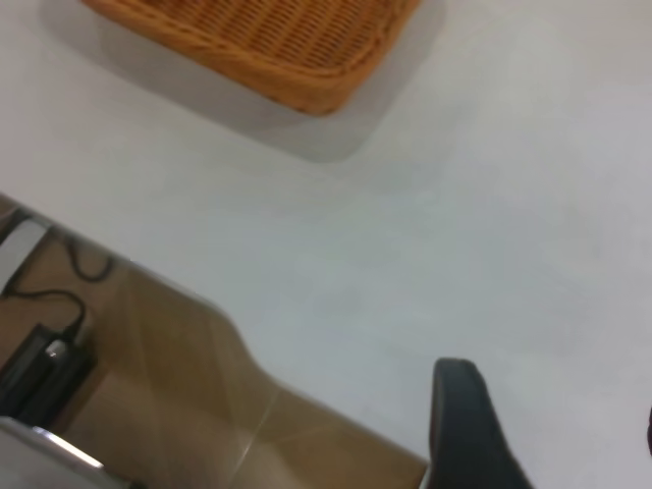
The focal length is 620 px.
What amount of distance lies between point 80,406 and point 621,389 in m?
1.062

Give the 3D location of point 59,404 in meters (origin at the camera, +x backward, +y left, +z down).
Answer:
(-1.204, 0.503, 0.300)

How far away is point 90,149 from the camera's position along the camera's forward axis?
0.467 meters

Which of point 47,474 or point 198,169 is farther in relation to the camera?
point 47,474

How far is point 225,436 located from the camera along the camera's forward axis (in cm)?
118.7

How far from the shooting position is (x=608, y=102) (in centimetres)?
49.2

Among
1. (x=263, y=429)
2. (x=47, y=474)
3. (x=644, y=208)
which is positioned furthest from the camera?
(x=263, y=429)

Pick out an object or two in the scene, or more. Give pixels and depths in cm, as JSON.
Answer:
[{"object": "basket", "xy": [265, 40], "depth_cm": 49.5}, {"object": "box", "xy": [47, 352], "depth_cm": 119.6}]

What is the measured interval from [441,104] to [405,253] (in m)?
0.130

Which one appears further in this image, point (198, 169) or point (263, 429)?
point (263, 429)

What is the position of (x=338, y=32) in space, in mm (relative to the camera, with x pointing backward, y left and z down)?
(-500, -14, -175)

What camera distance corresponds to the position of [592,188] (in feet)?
1.523

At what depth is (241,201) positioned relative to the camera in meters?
0.454

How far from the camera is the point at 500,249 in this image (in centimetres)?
44.5

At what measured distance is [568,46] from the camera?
0.510 meters

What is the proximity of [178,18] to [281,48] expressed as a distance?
8.7 centimetres

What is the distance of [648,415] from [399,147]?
250 millimetres

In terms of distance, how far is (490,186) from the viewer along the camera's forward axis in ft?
1.519
